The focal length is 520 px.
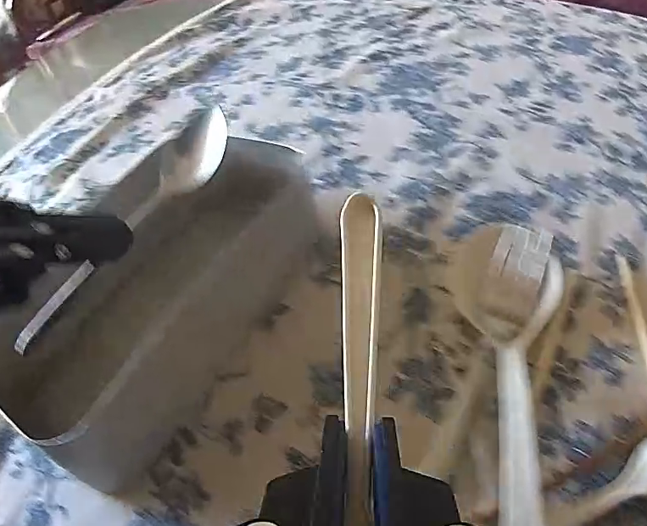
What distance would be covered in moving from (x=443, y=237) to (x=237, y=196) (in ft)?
0.47

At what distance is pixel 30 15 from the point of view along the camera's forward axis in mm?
1516

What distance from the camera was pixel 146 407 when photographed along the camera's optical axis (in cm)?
21.7

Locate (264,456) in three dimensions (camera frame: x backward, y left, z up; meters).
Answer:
(-0.226, 0.028, -0.087)

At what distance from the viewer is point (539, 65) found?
44.4cm

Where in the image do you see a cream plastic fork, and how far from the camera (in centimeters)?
(359, 277), 14.8 centimeters

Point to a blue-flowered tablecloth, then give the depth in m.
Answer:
[616, 116], 0.366 m

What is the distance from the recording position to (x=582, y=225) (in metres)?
0.29

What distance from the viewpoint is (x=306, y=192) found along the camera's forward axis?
28.8 centimetres

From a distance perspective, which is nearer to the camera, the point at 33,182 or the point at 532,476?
the point at 532,476

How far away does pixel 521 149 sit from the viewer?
1.153ft

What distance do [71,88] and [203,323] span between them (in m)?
0.59

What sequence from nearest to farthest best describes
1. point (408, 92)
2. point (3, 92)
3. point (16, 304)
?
point (16, 304) → point (408, 92) → point (3, 92)

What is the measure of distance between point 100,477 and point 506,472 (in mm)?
177

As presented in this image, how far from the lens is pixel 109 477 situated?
21.3cm

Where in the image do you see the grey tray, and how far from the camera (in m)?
(192, 328), 0.234 m

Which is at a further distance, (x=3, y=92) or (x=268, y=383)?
(x=3, y=92)

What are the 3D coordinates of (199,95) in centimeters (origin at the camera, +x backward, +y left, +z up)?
(-51.6, 13.0, 17.5)

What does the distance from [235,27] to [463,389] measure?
0.61 m

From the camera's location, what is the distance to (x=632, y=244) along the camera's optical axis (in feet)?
0.89
